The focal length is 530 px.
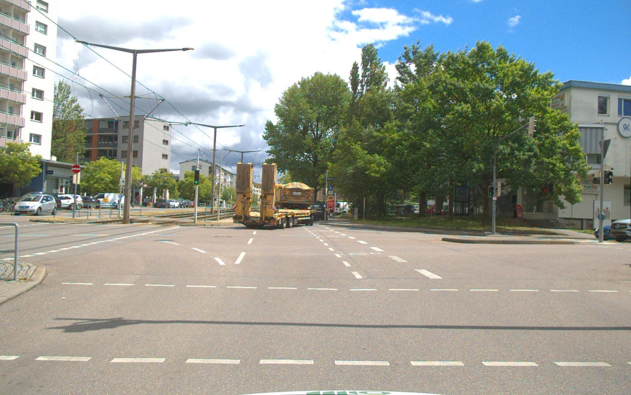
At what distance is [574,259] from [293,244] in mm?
8774

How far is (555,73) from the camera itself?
35.1 m

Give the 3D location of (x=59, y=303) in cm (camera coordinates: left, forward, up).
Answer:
(368, 747, -146)

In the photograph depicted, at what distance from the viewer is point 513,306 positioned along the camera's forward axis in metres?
7.69

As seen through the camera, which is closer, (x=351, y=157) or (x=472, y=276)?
(x=472, y=276)

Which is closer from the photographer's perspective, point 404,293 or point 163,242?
point 404,293

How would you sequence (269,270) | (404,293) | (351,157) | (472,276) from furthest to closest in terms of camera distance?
1. (351,157)
2. (269,270)
3. (472,276)
4. (404,293)

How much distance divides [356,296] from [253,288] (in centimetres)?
176

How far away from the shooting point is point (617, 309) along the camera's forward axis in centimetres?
755

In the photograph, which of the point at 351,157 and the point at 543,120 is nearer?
the point at 543,120

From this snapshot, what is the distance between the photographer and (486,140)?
3331cm

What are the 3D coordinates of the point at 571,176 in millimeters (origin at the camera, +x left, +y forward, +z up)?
(-16030, 33899, 1056)

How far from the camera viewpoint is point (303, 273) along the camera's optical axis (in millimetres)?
10916

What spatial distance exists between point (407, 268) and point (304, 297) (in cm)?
439

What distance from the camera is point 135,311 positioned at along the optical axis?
7051mm

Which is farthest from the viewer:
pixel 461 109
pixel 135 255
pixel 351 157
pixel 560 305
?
pixel 351 157

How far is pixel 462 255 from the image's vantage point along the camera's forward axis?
15.3 m

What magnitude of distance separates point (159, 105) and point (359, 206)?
22.2 metres

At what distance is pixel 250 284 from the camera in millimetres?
9427

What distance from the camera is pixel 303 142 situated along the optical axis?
3148 inches

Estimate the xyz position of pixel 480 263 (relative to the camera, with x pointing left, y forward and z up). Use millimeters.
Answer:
(-3955, 13152, -1629)

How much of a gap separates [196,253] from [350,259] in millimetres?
4185

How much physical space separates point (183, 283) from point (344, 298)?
9.79ft
